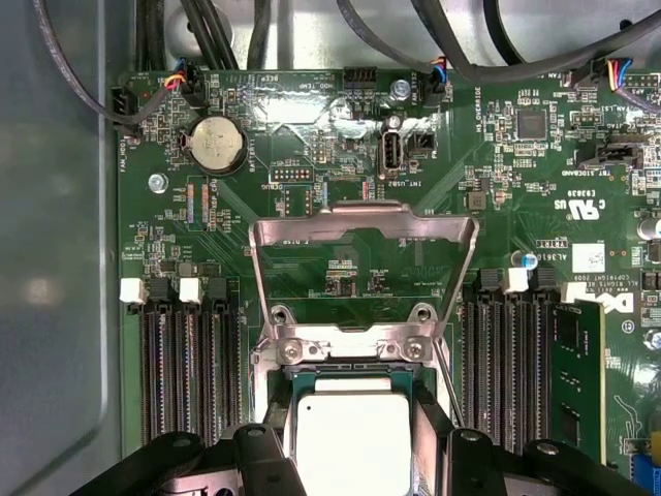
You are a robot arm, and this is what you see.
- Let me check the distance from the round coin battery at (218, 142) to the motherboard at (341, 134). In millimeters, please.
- 47mm
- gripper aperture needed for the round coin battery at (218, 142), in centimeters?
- 2.3cm
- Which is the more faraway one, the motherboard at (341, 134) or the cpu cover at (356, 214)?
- The motherboard
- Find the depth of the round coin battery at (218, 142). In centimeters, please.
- 15.3cm
